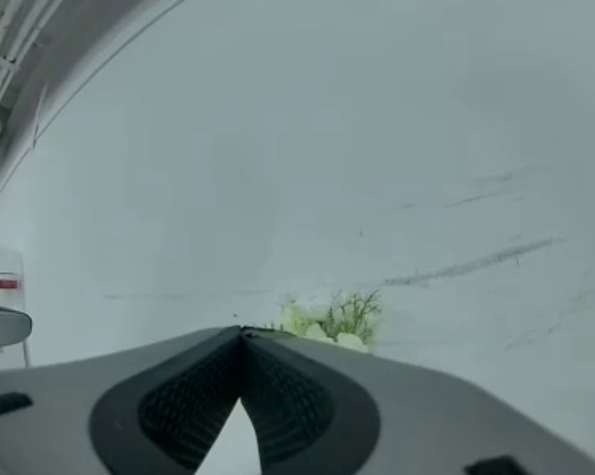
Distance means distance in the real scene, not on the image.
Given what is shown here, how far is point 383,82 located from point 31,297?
6.215 ft

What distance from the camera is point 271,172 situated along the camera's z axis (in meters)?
0.491

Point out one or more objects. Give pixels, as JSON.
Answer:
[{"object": "flowers", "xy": [332, 317]}]

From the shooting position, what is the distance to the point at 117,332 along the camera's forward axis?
1.943 feet

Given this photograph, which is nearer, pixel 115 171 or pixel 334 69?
pixel 334 69

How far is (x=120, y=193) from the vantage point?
64.7 centimetres

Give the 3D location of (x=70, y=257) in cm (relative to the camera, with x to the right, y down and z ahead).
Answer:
(-91.3, 11.6, 72.3)

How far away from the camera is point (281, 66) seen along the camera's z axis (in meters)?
0.507

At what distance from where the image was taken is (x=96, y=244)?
66.7 cm

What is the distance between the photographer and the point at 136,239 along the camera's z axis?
1.961ft

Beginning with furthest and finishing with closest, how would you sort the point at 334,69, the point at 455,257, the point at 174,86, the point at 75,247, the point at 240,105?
the point at 75,247, the point at 174,86, the point at 240,105, the point at 334,69, the point at 455,257

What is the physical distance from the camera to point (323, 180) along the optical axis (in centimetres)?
46.0

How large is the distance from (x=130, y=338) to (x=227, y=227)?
46.1cm

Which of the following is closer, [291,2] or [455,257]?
[455,257]

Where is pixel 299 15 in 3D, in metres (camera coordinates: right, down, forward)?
(0.037, -0.600, 0.505)

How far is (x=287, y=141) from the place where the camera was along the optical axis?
1.601 feet

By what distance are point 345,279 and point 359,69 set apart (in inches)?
17.05

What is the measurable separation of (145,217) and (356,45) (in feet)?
2.325
